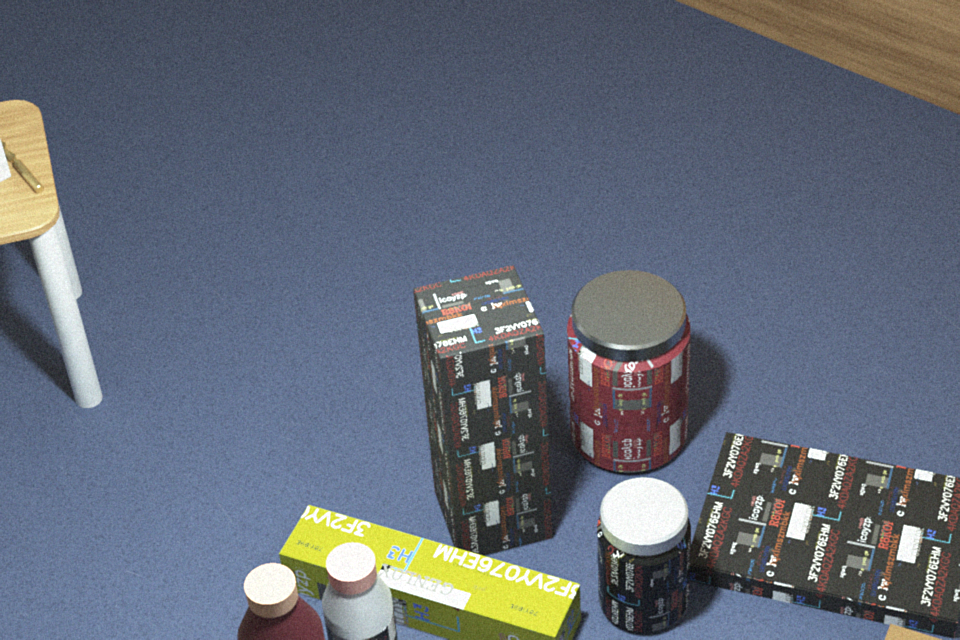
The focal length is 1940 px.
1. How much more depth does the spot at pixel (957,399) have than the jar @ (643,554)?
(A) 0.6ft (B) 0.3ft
A
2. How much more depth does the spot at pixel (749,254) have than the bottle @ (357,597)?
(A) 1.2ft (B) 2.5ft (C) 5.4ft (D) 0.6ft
A
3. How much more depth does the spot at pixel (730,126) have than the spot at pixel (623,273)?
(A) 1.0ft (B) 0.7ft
A
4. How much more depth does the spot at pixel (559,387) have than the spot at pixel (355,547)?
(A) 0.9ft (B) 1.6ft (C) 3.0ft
A
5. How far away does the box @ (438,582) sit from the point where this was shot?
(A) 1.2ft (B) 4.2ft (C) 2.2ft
B
